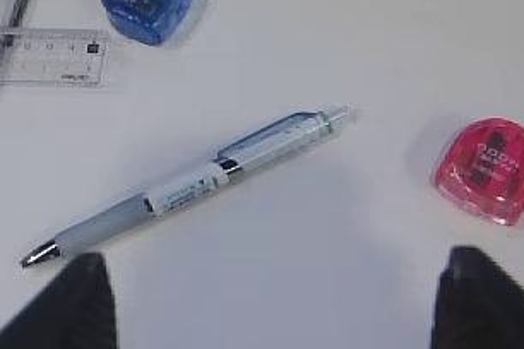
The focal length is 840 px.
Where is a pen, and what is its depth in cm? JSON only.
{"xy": [298, 130], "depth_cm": 35.7}
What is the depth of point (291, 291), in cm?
33.3
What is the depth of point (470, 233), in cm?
34.1
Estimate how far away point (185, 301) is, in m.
0.33
